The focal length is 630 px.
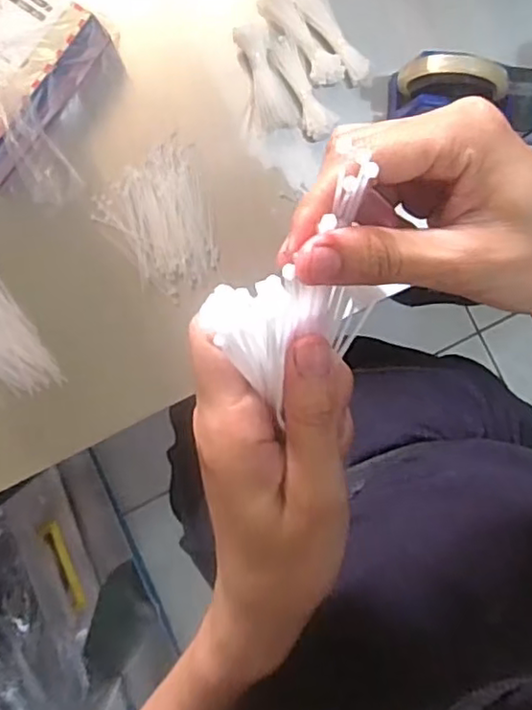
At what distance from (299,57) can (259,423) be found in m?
0.451

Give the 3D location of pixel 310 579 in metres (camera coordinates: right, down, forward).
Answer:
(0.016, 0.068, 0.233)

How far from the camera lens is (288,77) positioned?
559mm

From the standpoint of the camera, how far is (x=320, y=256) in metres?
0.189

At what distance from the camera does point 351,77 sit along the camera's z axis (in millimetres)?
558

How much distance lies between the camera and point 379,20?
112.2 centimetres

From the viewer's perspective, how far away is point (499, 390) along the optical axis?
49.7cm

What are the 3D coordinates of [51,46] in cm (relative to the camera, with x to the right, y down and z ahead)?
(-18.7, -27.0, 51.6)

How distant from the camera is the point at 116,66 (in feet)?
1.990

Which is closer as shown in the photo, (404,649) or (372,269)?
(372,269)

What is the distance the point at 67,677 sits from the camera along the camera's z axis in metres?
1.044

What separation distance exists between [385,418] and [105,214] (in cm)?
31.0

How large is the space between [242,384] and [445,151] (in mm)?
102

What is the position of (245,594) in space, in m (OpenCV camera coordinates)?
(-0.005, 0.076, 0.248)

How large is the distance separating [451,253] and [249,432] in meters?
0.088

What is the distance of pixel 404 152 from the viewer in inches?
7.40

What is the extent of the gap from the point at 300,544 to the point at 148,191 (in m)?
0.429

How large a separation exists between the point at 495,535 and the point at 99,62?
21.24 inches

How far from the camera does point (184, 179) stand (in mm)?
576
